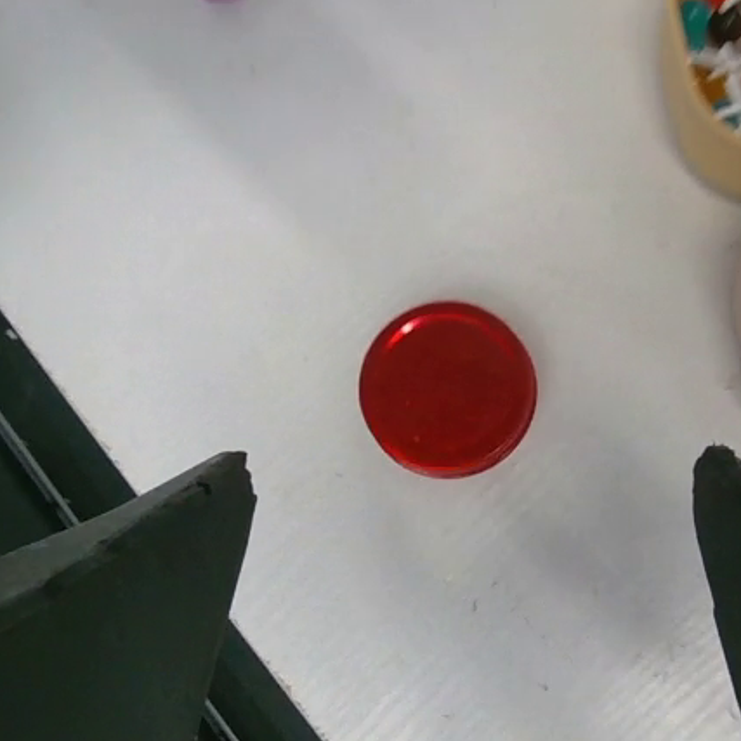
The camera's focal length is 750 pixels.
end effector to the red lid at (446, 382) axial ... 0.087 metres
